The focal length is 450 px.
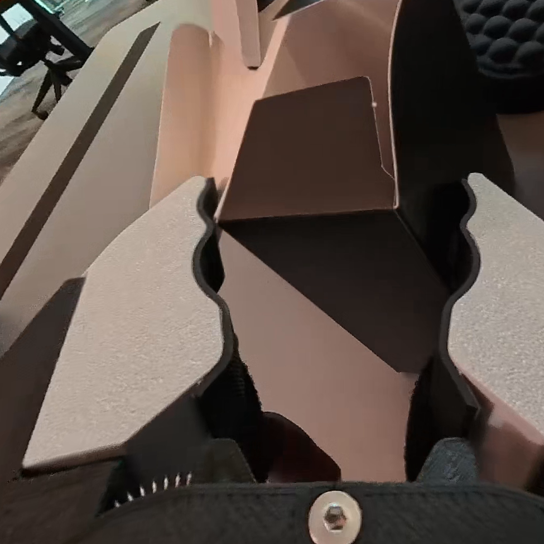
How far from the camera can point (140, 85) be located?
56.0cm

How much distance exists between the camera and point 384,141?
95 mm

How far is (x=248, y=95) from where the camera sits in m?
0.135

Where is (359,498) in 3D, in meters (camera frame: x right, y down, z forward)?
(0.011, 0.025, 0.055)

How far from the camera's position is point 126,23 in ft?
2.477

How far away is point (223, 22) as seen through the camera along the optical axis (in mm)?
148

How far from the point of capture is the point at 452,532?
0.050m

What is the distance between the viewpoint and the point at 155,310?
0.087 metres

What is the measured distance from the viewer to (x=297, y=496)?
2.20 inches

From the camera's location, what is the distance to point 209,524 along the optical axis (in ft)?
0.181
